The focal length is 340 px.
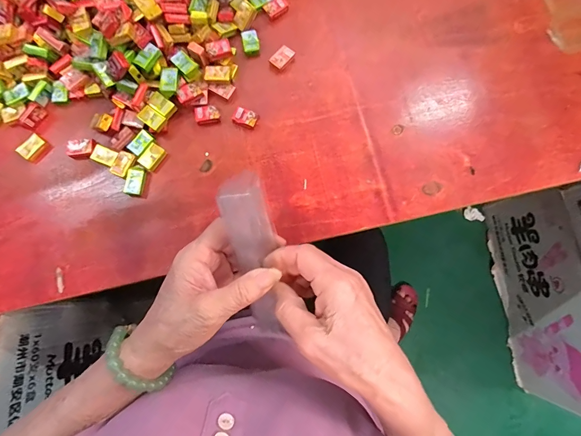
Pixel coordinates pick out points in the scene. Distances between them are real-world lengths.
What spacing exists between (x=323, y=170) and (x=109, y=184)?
218mm

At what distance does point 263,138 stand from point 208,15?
142 mm

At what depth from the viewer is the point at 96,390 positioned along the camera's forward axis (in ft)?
0.856

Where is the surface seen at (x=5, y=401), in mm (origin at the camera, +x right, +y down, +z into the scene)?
(-324, 209, 382)

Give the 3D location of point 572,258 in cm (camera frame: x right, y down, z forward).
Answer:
(59.6, 8.5, 71.1)

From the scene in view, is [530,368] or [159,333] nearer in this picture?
[159,333]

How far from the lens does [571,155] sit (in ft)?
1.140

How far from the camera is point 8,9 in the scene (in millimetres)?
336

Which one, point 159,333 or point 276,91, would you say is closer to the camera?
point 159,333

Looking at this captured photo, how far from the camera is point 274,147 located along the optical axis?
35.1cm

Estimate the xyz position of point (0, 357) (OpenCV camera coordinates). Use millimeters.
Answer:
(-328, 157, 380)

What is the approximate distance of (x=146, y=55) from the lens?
331 mm

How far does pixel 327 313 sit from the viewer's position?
23.5 cm

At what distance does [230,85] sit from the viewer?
359 millimetres

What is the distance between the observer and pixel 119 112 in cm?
34.9

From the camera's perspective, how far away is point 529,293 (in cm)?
87.1

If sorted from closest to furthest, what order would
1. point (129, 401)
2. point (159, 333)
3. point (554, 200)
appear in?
point (159, 333) → point (129, 401) → point (554, 200)

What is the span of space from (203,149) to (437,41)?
284 mm

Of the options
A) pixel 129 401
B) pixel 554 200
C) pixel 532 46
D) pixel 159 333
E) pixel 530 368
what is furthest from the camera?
pixel 530 368

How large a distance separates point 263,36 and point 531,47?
29.5 centimetres

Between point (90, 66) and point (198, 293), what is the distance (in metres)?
0.267

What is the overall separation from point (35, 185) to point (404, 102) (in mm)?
397

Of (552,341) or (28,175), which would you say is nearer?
(28,175)
